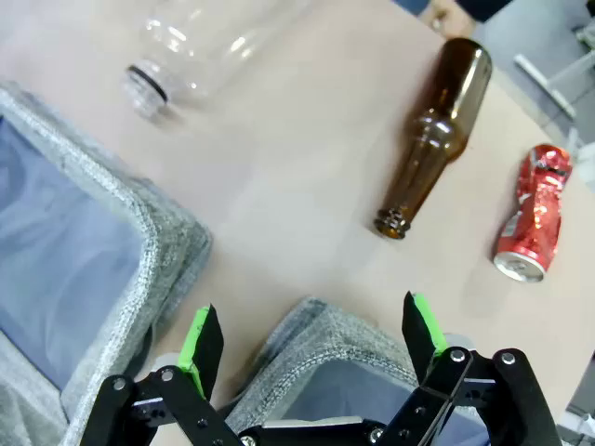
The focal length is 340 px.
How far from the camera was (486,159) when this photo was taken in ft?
0.928

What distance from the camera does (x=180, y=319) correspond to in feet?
0.774

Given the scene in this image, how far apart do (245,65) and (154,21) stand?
4.22 inches

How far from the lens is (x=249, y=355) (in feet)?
0.792

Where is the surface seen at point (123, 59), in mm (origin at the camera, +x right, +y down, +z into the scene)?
(-157, -154, 251)

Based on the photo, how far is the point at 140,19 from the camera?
256 mm

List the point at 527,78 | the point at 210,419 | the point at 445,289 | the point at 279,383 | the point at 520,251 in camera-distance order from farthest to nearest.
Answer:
the point at 527,78 → the point at 445,289 → the point at 520,251 → the point at 279,383 → the point at 210,419

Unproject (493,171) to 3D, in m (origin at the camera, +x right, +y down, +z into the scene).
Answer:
(0.186, -0.056, 0.283)

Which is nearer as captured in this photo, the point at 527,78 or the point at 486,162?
the point at 486,162

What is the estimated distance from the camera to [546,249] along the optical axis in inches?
9.04

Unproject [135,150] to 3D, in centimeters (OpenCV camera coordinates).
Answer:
(-13.0, -6.4, 24.6)

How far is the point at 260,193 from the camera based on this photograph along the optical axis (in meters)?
0.254

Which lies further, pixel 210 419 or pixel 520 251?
pixel 520 251

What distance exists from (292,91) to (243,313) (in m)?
0.181

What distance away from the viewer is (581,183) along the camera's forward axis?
302mm

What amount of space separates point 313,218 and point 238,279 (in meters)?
0.072

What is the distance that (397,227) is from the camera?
226mm

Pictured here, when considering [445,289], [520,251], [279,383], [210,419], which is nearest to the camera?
[210,419]

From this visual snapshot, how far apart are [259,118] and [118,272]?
0.532ft

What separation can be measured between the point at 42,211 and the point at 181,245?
15.7 centimetres

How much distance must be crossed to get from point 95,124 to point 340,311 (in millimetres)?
253

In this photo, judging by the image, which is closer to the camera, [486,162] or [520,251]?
[520,251]

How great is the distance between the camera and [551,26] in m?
1.032
